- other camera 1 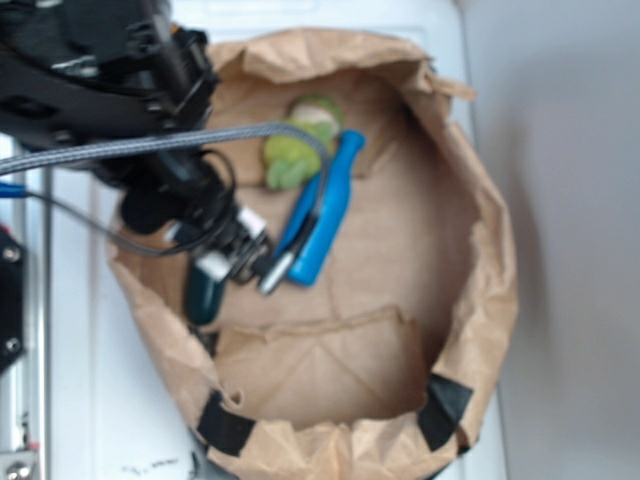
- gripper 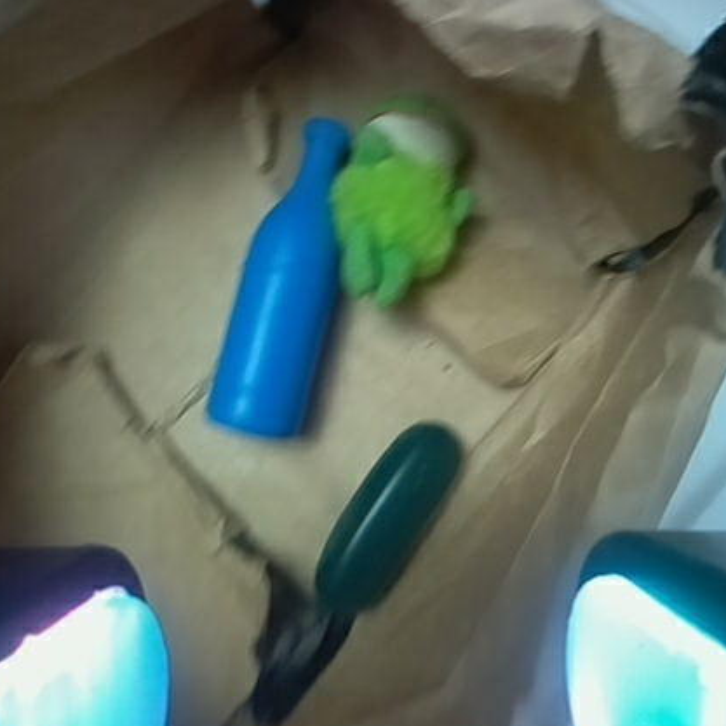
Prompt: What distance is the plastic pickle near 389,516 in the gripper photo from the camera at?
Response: 0.189 m

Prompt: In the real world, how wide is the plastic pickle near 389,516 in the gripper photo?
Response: 0.028 m

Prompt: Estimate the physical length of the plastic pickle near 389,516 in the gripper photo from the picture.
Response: 0.076 m

